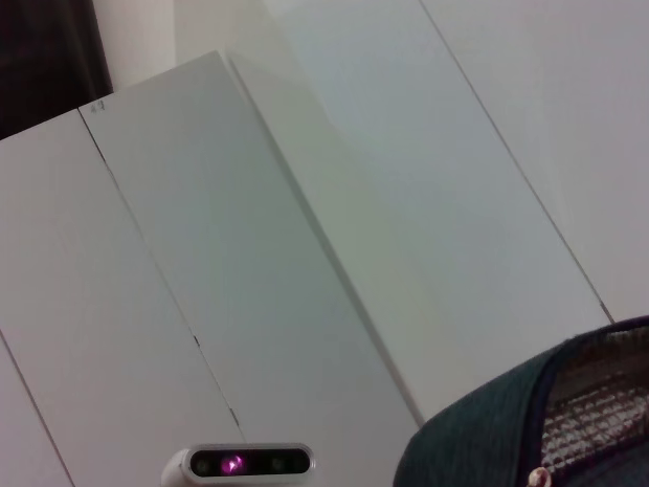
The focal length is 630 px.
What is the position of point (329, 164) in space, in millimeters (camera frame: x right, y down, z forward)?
(8, -140, 1129)

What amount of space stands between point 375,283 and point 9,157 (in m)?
0.778

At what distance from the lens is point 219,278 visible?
132.2 centimetres

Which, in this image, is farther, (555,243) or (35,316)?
(35,316)

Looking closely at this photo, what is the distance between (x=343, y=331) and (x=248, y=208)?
33.0 cm

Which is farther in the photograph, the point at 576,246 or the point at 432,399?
the point at 432,399

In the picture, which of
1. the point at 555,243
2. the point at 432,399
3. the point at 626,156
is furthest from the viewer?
the point at 432,399

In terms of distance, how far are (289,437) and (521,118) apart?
2.919 ft

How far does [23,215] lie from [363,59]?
807 millimetres

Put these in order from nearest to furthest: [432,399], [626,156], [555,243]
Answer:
[626,156]
[555,243]
[432,399]

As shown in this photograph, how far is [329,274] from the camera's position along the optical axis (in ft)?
4.417

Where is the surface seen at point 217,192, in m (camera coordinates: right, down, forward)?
(-0.228, -0.109, 1.348)

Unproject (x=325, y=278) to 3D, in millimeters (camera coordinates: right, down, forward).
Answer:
(1, 74, 1346)

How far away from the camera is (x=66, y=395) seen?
124.4cm

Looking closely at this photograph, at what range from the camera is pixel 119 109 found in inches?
53.14

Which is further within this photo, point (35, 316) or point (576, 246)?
point (35, 316)

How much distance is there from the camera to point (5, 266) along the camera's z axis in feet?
4.130

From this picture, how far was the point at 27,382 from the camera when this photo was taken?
4.047 feet

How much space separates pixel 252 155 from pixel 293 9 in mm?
442

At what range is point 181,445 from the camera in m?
1.269

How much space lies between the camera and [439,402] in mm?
1193

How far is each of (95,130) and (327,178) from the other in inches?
20.52

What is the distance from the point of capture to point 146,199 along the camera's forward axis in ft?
4.347
